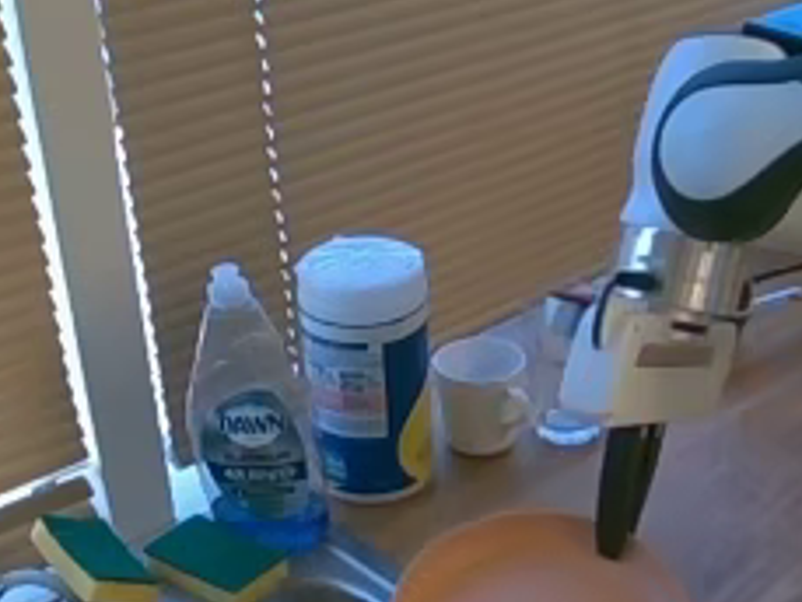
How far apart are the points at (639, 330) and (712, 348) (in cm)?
14.0
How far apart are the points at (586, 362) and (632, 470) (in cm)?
10.9
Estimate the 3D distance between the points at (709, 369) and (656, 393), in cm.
8.7
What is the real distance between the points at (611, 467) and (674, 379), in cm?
7.2
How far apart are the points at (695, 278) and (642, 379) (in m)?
0.072
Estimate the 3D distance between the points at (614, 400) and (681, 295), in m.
0.087
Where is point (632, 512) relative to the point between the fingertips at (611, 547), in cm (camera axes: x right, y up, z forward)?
1.3, 2.5, -1.4
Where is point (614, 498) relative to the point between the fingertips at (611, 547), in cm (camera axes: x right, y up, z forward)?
0.1, 3.5, -1.8
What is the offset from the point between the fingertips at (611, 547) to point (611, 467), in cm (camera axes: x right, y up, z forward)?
-0.2, 5.6, -2.2
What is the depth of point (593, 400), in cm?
85.4
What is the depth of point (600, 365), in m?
0.853
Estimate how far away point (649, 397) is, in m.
0.906
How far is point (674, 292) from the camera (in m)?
0.891
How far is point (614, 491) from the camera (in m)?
0.944
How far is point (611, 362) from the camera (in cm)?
85.0
